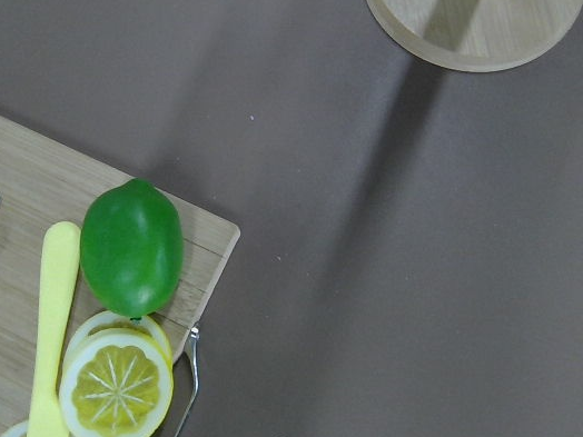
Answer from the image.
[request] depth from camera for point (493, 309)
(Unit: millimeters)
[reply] Around 308 millimeters
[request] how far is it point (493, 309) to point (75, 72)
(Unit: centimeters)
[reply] Around 30.2 centimeters
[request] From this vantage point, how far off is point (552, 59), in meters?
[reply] Around 0.338 meters
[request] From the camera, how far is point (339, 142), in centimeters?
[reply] Around 32.6 centimeters
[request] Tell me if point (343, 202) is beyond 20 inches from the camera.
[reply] No
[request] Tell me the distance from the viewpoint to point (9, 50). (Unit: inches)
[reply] Around 13.2 inches
